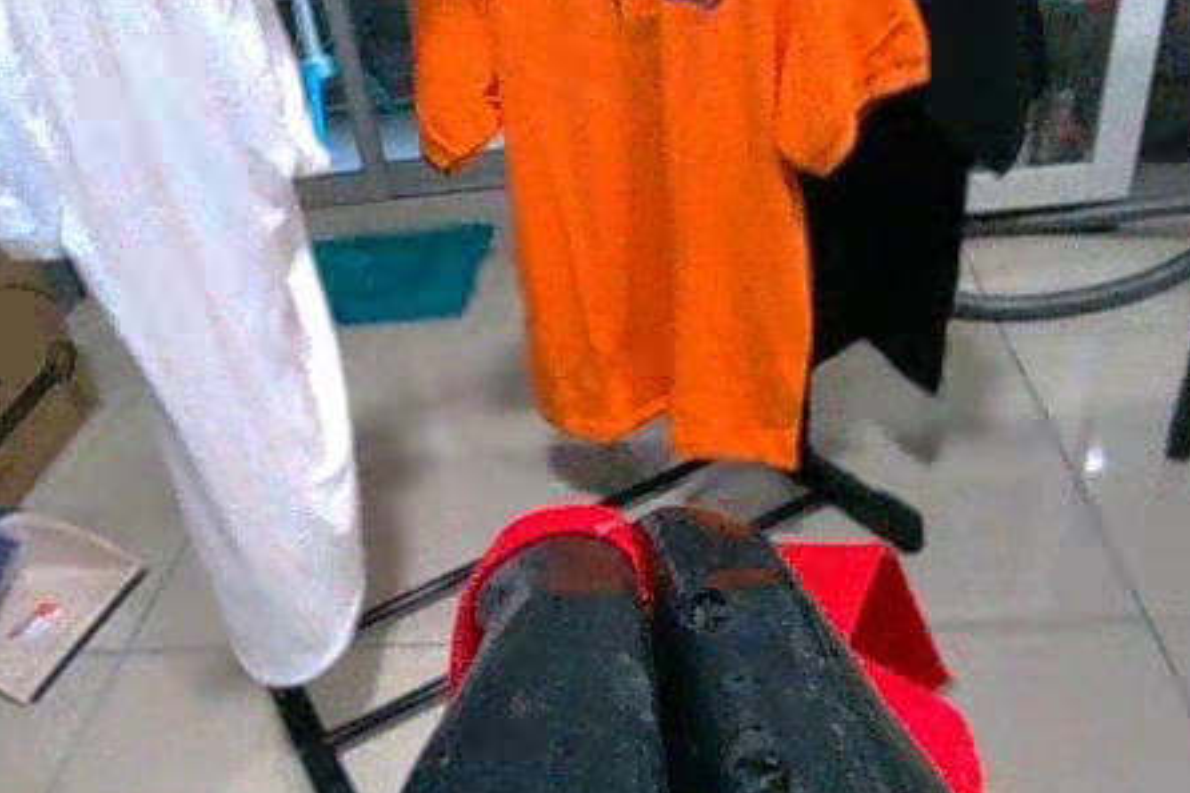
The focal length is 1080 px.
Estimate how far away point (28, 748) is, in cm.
111.0
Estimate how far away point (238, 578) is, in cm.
88.3
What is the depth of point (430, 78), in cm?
95.8
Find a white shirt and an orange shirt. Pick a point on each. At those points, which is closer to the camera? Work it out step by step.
White shirt: pixel (161, 198), depth ~ 76.1 cm
Orange shirt: pixel (665, 116), depth ~ 90.7 cm
Comparison: 76.1 < 90.7
Closer to the camera: white shirt
